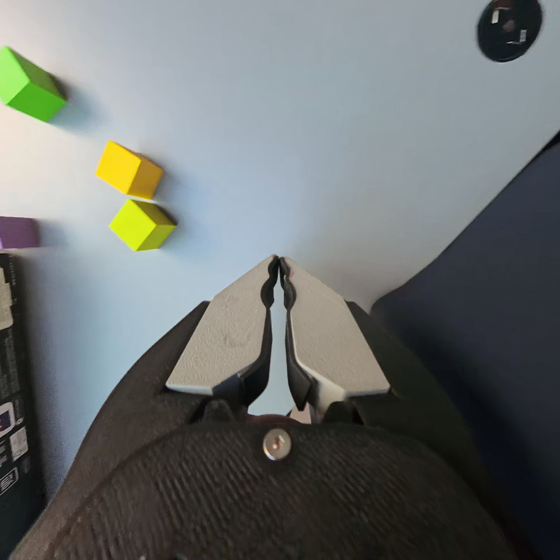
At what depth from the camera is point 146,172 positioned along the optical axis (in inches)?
6.39

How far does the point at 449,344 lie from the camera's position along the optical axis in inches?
4.84

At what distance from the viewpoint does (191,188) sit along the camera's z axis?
6.96 inches

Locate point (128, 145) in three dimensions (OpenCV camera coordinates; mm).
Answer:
(-114, -101, 176)

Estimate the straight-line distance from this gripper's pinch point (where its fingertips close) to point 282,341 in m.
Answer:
0.08

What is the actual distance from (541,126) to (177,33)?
241 millimetres

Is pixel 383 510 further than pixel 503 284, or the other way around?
pixel 503 284

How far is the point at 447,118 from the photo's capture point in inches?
5.87

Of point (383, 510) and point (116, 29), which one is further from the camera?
point (116, 29)

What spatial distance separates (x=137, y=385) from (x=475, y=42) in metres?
0.24

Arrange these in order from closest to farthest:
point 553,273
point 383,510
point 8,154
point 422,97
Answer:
point 383,510 < point 553,273 < point 422,97 < point 8,154

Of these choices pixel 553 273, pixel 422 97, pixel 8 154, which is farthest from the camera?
pixel 8 154

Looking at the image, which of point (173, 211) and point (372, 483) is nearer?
point (372, 483)

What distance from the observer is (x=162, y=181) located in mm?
178

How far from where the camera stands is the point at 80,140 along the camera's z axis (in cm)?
17.9

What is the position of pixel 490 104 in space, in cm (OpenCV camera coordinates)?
(13.0, -10.8, 14.5)

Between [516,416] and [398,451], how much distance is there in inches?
2.99

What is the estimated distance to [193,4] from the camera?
15.4 centimetres

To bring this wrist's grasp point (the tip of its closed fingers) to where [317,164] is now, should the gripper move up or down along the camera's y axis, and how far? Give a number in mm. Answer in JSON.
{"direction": "up", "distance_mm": 66}

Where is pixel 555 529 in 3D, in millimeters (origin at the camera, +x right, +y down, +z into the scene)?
(87, 79, 74)

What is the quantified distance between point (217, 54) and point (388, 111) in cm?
12.0

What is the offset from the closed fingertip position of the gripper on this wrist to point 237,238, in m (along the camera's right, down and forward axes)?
(-0.032, -0.017, 0.028)

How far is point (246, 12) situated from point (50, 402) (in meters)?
0.37

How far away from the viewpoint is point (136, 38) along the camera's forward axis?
0.529 feet

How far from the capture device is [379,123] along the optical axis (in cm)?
15.4

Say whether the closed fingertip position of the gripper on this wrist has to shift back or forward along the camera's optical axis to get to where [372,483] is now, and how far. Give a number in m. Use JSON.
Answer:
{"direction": "back", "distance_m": 0.108}

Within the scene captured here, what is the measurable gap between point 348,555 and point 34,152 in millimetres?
291
